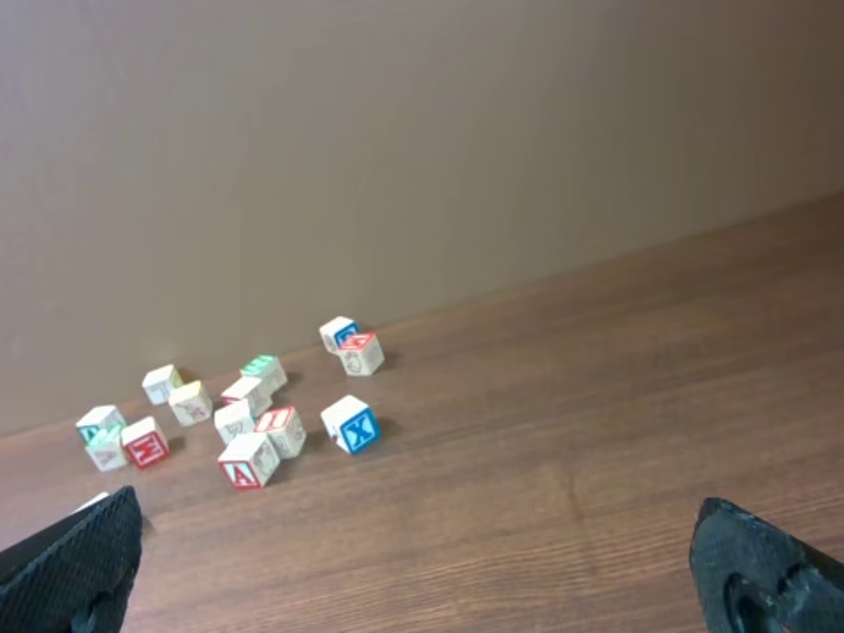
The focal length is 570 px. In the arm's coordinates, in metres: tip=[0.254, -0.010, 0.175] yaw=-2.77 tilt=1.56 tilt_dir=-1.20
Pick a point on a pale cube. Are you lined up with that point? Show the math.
Pale cube: pixel (248, 459)
Spot straight below the gripper: below the image
Error right in the image ≈ -0.179 m
Error up in the image ≈ 0.268 m
Image right, in the arm's axes = (cos(yaw), sin(yaw)) = (cos(-2.77), sin(-2.77)) = (-0.932, -0.363)
Image up, in the arm's axes = (-sin(yaw), cos(yaw)) = (0.363, -0.932)
Move = error right * image right + error up * image up = -0.179 * (-0.932, -0.363) + 0.268 * (0.363, -0.932) = (0.264, -0.185) m
Target = tip + move = (0.254, -0.010) + (0.264, -0.185) = (0.518, -0.195) m
Distance to move = sqrt(0.264^2 + (-0.185)^2) = 0.322 m
Lined up (within 0.02 m)? 0.322 >= 0.02, so no
